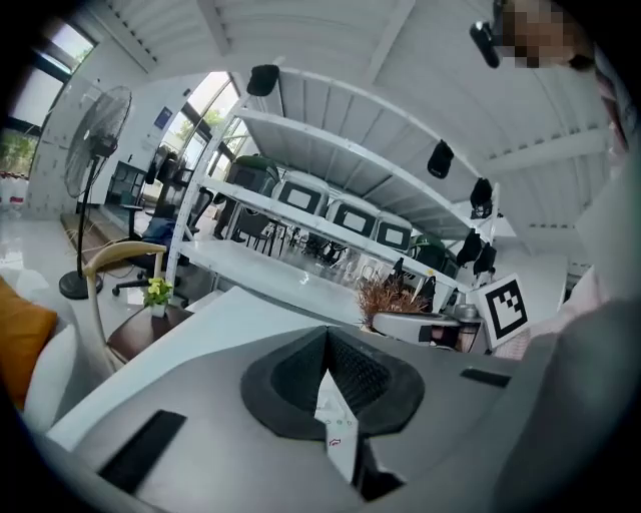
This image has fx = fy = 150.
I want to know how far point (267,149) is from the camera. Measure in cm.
About 96.5 centimetres.
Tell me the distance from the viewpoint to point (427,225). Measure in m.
About 1.207 metres.
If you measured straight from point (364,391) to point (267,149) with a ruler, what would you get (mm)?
About 1321 millimetres.
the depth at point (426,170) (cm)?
About 105.8 centimetres.
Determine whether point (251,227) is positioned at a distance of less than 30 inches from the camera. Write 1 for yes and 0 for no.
0
